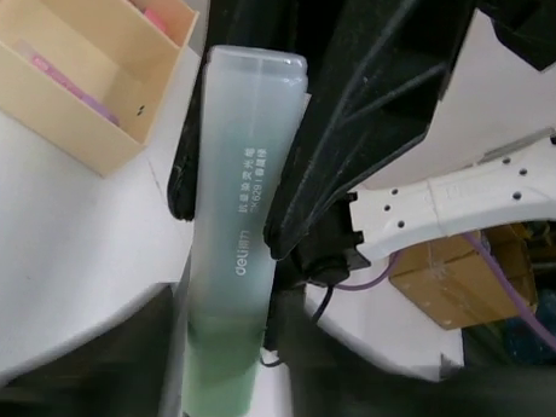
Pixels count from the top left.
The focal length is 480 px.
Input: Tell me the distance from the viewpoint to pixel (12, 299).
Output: Around 14.0 in.
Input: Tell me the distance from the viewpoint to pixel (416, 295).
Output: Around 33.0 in.
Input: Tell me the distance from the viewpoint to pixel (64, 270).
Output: Around 15.6 in.
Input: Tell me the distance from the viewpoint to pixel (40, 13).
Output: Around 18.7 in.
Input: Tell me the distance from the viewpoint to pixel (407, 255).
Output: Around 31.4 in.
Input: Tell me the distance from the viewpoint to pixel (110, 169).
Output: Around 17.7 in.
